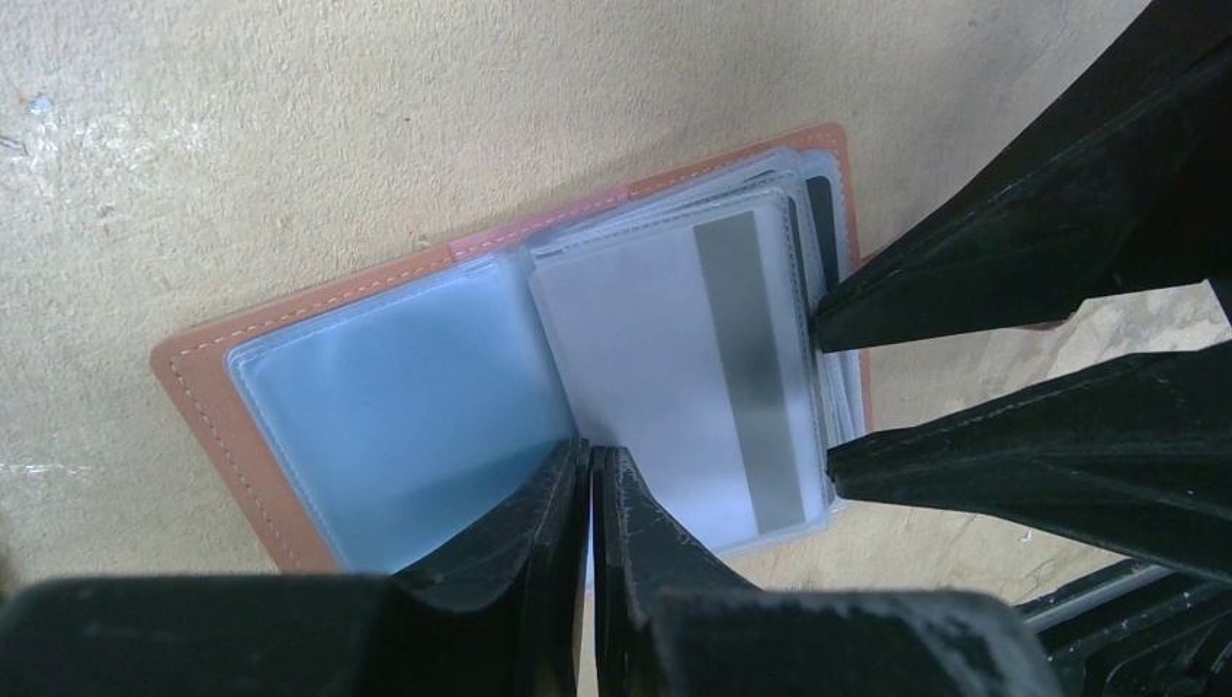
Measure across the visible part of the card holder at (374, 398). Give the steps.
Real span ≈ 13.1 cm
Opposite edges: (239, 505), (806, 329)
Apparent span = √((806 − 239)² + (505 − 329)²) = 594 px
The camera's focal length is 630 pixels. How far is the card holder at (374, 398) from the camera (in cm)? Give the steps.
Depth = focal length × real span ÷ apparent span = 630 × 13.1 ÷ 594 = 13.9 cm
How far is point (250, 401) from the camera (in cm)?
12.6
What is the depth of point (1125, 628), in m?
0.304
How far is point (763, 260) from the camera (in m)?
0.136
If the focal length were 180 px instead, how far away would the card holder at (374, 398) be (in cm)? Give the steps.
Depth = focal length × real span ÷ apparent span = 180 × 13.1 ÷ 594 = 4.0 cm
